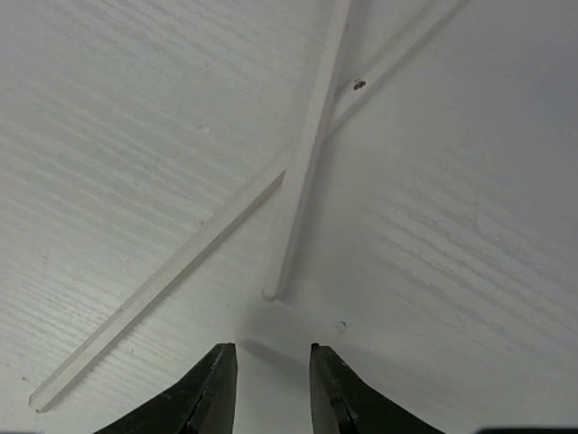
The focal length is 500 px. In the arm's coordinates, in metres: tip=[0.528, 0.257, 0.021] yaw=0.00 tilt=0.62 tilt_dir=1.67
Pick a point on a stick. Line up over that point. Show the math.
Stick: at (441, 10)
Going straight down, the gripper lands at: (273, 345)
Error right in the picture ≈ 0.045 m
Error up in the picture ≈ 0.094 m
Picture right, in the arm's axes = (cos(yaw), sin(yaw)) = (cos(0.00), sin(0.00)) = (1.000, 0.000)
Picture up, in the arm's axes = (-sin(yaw), cos(yaw)) = (0.000, 1.000)
Move = error right × picture right + error up × picture up = 0.045 × (1.000, 0.000) + 0.094 × (0.000, 1.000) = (0.045, 0.094) m
New position = tip + move = (0.528, 0.257) + (0.045, 0.094) = (0.573, 0.351) m
Distance to move = √(0.045² + 0.094²) = 0.104 m
Lined up already (within 0.02 m)? 0.104 ≥ 0.02, so no
